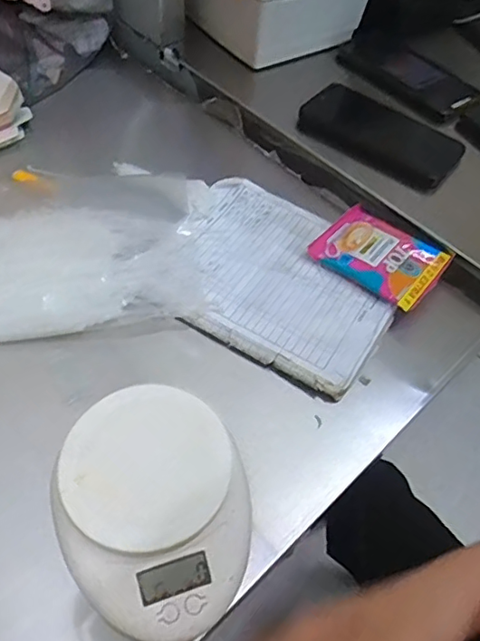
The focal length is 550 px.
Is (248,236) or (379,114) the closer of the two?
(248,236)

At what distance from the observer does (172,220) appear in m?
0.51

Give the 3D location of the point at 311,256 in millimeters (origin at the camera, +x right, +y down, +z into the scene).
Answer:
(63, -57, 490)

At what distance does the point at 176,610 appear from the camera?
319mm

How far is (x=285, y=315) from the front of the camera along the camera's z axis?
0.46 meters

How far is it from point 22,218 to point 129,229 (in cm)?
9.5

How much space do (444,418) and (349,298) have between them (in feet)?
3.27

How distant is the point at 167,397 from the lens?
0.38m

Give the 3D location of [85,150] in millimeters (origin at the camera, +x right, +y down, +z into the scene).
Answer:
(-247, -272, 876)

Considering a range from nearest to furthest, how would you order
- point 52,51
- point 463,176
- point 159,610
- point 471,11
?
point 159,610, point 463,176, point 52,51, point 471,11

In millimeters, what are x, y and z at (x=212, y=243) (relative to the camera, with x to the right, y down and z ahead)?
(-25, -70, 503)

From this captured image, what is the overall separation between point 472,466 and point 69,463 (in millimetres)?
1191

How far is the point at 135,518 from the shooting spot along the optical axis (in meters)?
0.33

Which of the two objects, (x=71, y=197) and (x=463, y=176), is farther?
(x=463, y=176)

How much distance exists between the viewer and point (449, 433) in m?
1.33

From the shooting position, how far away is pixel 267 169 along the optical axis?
608mm

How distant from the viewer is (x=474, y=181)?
57.7cm

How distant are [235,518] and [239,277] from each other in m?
0.20

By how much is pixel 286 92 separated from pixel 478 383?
3.221 feet

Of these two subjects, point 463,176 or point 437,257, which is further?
point 463,176

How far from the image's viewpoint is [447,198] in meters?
0.57

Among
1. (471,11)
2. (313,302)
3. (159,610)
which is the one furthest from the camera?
(471,11)

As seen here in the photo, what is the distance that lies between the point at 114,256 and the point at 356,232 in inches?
8.61
